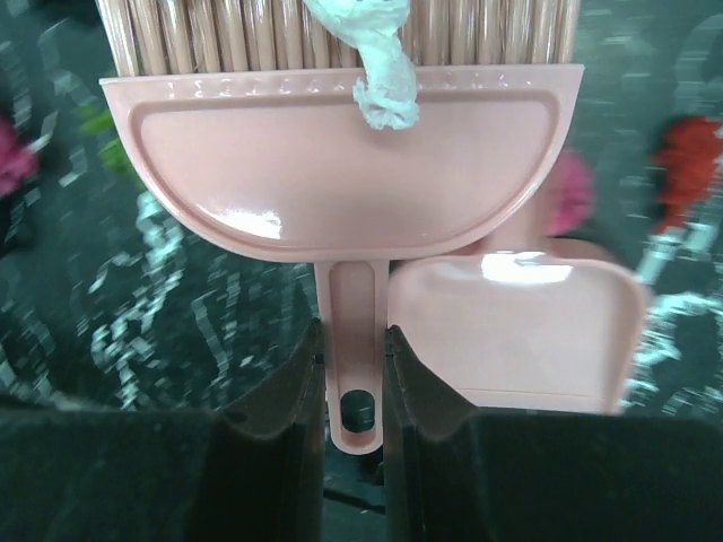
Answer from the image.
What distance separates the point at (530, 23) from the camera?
4.0 inches
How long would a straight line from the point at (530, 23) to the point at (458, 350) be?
8.2 inches
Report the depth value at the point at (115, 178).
10.7 inches
